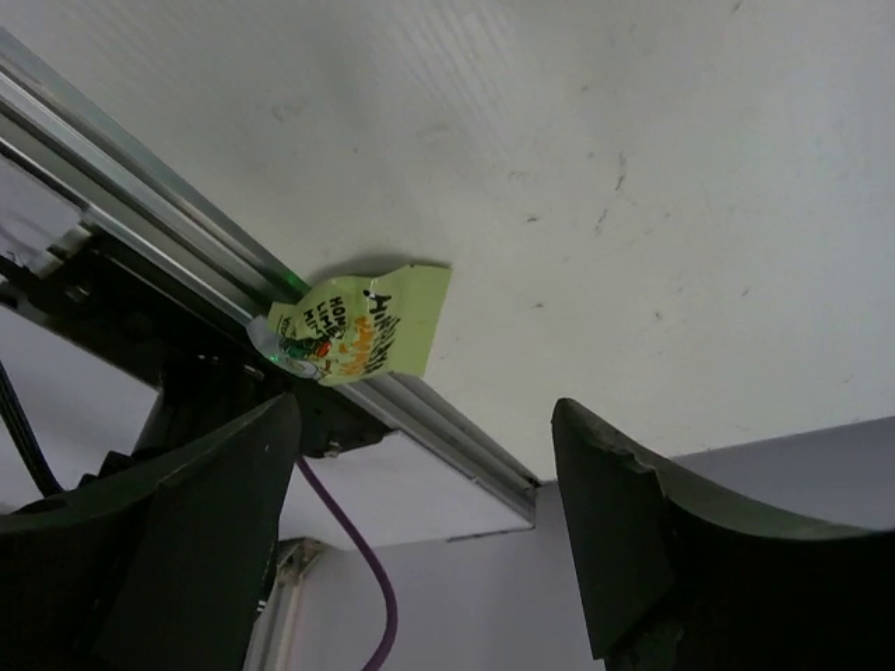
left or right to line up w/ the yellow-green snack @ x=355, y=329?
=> left
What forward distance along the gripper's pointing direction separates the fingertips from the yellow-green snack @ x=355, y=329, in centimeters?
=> 7.5
